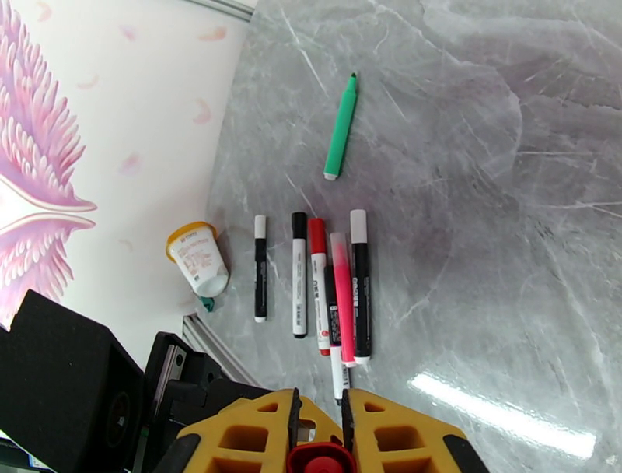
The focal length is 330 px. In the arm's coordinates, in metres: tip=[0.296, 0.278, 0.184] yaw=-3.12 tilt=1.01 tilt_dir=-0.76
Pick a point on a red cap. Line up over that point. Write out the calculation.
Red cap: at (319, 460)
Going straight down, the gripper lands at: (326, 402)
Error right in the image ≈ 0.018 m (as if seen from straight overhead; perspective puts the point's pixel left of the landing spot)
Error up in the image ≈ -0.007 m
Image right, in the arm's axes = (cos(yaw), sin(yaw)) = (cos(-3.12), sin(-3.12)) = (-1.000, -0.022)
Image up, in the arm's axes = (-sin(yaw), cos(yaw)) = (0.022, -1.000)
Move = error right × image right + error up × image up = 0.018 × (-1.000, -0.022) + (-0.007) × (0.022, -1.000) = (-0.018, 0.007) m
Goal = tip + move = (0.296, 0.278) + (-0.018, 0.007) = (0.278, 0.285) m
Length of the move = √((-0.018)² + 0.007²) = 0.019 m
Already lined up (within 0.02 m)? 0.019 < 0.02, so yes
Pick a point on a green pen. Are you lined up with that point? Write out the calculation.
Green pen: at (342, 124)
Going straight down, the gripper lands at: (326, 402)
Error right in the image ≈ -0.145 m (as if seen from straight overhead; perspective puts the point's pixel right of the landing spot)
Error up in the image ≈ 0.204 m
Image right, in the arm's axes = (cos(yaw), sin(yaw)) = (cos(-3.12), sin(-3.12)) = (-1.000, -0.022)
Image up, in the arm's axes = (-sin(yaw), cos(yaw)) = (0.022, -1.000)
Move = error right × image right + error up × image up = -0.145 × (-1.000, -0.022) + 0.204 × (0.022, -1.000) = (0.149, -0.201) m
Goal = tip + move = (0.296, 0.278) + (0.149, -0.201) = (0.445, 0.077) m
Length of the move = √(0.149² + (-0.201)²) = 0.250 m
Lined up (within 0.02 m)? 0.250 ≥ 0.02, so no
